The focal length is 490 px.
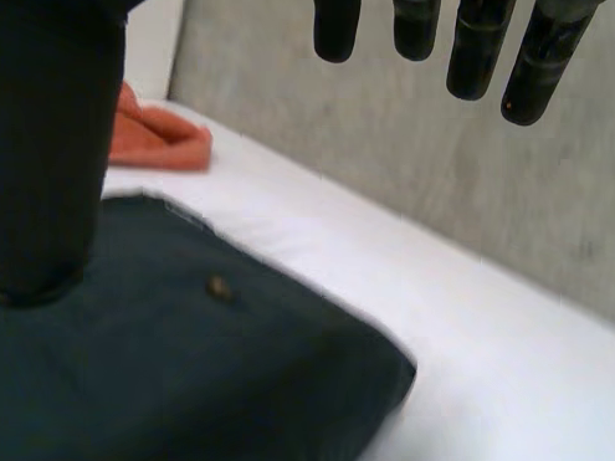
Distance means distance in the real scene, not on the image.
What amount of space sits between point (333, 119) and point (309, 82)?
7.5 centimetres

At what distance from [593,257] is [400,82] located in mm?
343

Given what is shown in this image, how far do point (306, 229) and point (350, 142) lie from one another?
0.252 meters

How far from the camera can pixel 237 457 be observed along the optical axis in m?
0.219

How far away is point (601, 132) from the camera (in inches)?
22.02

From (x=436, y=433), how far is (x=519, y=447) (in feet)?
0.202

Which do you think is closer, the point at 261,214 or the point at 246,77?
the point at 261,214

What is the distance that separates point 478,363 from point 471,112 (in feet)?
1.209

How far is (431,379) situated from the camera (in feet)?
1.176

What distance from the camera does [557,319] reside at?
0.543 meters

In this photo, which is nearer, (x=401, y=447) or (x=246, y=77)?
(x=401, y=447)

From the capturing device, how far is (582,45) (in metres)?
0.558

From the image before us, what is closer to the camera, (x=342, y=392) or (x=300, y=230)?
(x=342, y=392)

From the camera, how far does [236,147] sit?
2.609 ft

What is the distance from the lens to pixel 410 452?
0.285 meters

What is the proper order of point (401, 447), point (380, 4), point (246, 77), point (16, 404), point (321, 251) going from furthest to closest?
1. point (246, 77)
2. point (380, 4)
3. point (321, 251)
4. point (401, 447)
5. point (16, 404)

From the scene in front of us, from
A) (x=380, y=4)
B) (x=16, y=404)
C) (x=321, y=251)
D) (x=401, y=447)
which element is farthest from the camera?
(x=380, y=4)

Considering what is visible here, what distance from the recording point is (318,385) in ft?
0.763

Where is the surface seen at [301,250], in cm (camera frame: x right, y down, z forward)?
(-0.6, 2.0, 49.8)

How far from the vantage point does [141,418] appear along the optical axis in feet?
0.678

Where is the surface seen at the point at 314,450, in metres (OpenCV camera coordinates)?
(0.003, 0.100, 0.222)

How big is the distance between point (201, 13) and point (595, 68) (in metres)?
0.663

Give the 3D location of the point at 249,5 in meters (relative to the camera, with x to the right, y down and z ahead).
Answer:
(-0.099, -0.382, 0.832)
